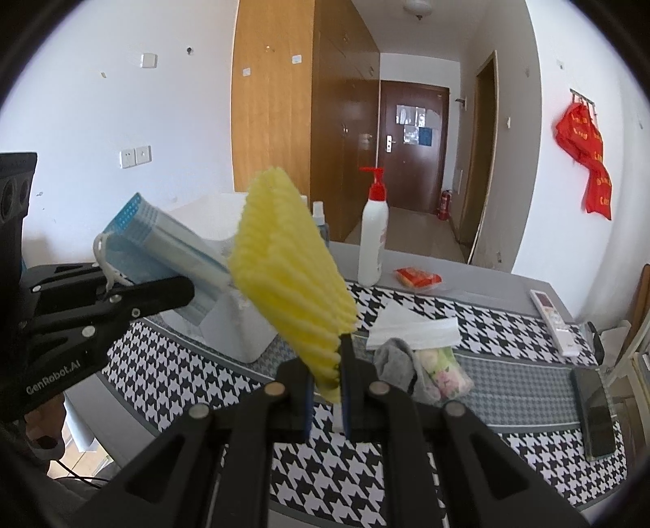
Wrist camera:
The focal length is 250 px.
- point (456, 340) depth estimate: 242 mm
- true distance point (456, 340) to point (400, 311): 127 mm
- line length point (253, 348) to point (462, 303): 343 mm
